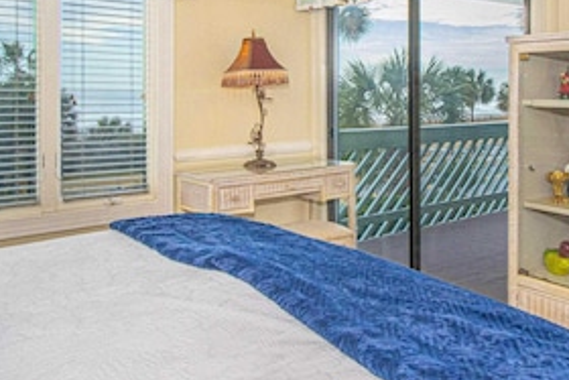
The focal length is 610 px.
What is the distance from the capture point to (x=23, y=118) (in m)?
3.66

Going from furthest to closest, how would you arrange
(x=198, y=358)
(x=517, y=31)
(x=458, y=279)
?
(x=458, y=279)
(x=517, y=31)
(x=198, y=358)

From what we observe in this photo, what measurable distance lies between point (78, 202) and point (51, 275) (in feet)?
5.87

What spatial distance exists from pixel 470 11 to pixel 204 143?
1.94 meters

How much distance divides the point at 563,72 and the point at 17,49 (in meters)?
2.91

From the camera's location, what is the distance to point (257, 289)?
1876 millimetres

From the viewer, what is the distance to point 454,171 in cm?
370

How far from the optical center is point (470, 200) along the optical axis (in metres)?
3.64

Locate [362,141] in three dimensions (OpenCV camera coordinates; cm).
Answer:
(56, -35, 429)

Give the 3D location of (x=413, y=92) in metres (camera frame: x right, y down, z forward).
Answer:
(0.83, -0.62, 3.80)

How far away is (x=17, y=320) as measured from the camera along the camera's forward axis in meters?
1.79

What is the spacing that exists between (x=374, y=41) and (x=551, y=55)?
65.9 inches

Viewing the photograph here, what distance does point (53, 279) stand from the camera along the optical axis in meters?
2.11

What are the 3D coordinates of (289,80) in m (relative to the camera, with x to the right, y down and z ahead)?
(0.05, -0.81, 4.44)

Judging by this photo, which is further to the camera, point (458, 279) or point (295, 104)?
point (295, 104)

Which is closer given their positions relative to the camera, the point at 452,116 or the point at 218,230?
the point at 218,230

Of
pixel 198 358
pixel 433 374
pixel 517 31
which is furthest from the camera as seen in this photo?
pixel 517 31

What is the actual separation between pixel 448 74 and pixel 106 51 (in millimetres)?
2070

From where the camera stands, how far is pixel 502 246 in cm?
332

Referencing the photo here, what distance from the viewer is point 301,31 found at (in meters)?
4.45

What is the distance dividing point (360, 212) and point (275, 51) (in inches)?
51.2

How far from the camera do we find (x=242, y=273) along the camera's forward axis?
197 centimetres

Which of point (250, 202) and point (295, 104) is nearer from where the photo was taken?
point (250, 202)
